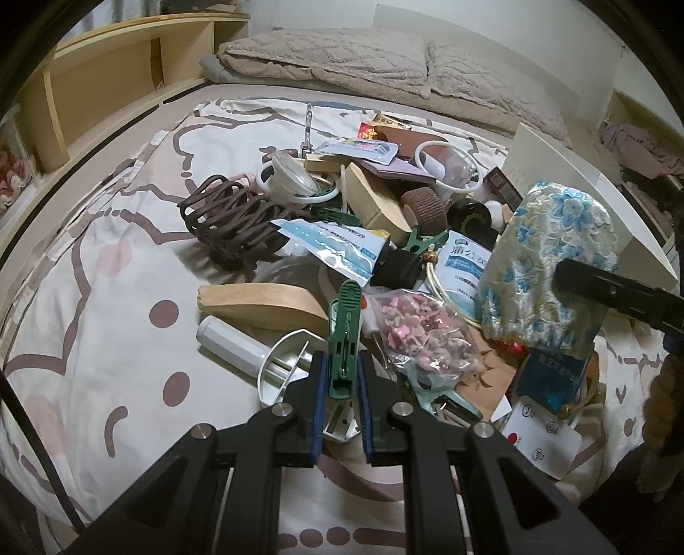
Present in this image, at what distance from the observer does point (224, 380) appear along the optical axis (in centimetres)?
13.2

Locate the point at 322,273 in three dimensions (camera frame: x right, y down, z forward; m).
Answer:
(-0.010, -0.012, 0.157)

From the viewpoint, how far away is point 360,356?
110 millimetres

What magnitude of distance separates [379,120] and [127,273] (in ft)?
1.114

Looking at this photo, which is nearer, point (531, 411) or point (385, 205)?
point (531, 411)

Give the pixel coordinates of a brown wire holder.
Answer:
[231,222]

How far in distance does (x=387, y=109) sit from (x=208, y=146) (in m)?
0.504

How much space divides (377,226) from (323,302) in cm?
8.4

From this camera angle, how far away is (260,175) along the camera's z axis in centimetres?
21.6

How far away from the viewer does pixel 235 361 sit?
13.3cm

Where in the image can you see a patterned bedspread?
(107, 256)

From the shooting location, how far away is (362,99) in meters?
0.621

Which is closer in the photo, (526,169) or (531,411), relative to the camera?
(531,411)

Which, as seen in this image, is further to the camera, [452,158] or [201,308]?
[452,158]

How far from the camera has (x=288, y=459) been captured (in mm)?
66

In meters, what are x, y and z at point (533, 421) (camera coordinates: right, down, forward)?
(0.130, 0.086, 0.126)

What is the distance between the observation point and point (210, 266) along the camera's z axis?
0.185 metres

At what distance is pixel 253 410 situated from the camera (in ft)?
0.411

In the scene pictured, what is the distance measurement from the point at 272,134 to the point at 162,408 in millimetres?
395

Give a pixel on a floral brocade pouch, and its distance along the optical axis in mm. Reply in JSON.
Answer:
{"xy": [552, 265], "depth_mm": 112}

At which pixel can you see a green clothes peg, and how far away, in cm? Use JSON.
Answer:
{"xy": [344, 337], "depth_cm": 11.0}
